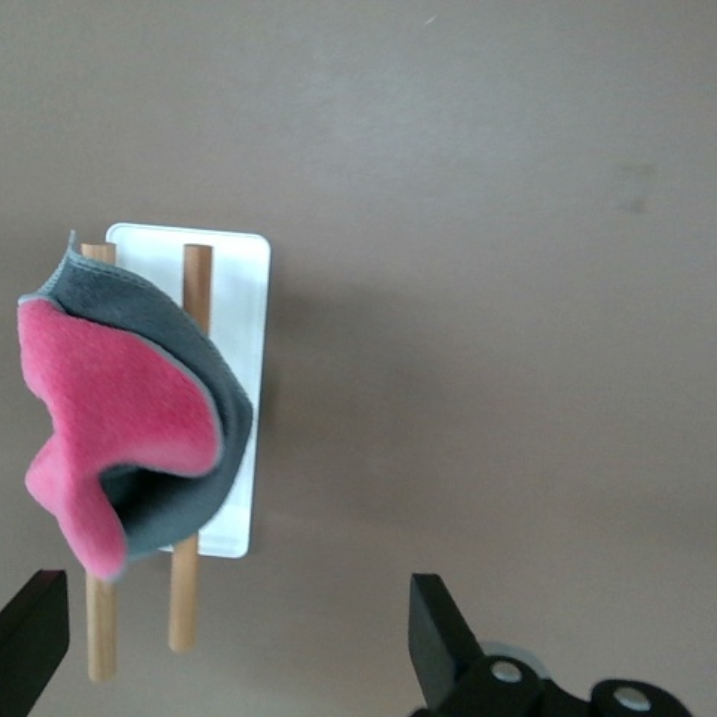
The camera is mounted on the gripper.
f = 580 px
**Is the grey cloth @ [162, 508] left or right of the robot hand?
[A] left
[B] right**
A

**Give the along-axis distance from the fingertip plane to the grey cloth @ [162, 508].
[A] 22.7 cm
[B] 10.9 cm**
B

